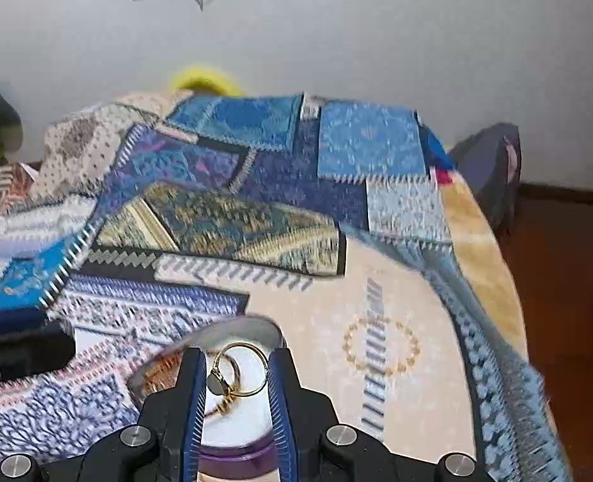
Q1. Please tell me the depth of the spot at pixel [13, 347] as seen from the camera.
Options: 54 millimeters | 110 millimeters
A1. 110 millimeters

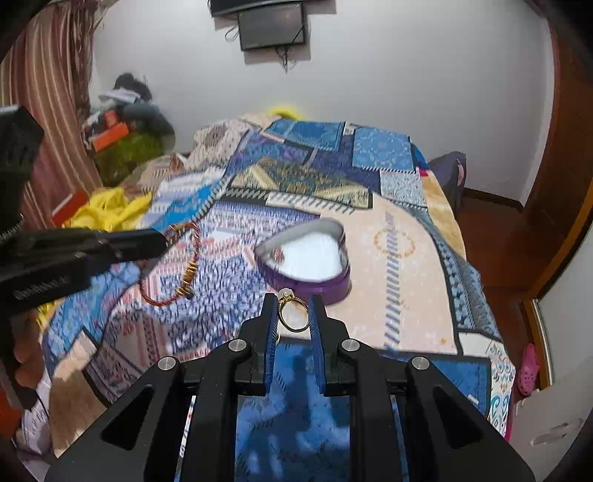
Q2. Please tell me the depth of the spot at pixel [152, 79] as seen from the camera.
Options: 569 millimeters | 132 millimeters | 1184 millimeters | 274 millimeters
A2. 1184 millimeters

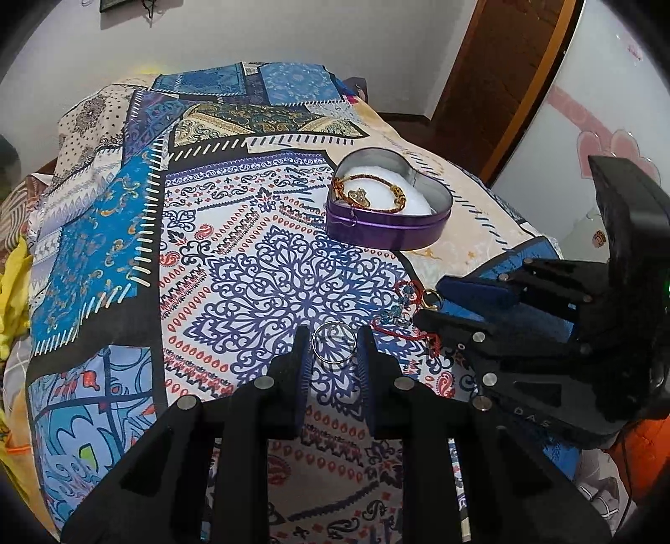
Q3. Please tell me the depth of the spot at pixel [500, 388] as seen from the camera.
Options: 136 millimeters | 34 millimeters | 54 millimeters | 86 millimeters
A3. 86 millimeters

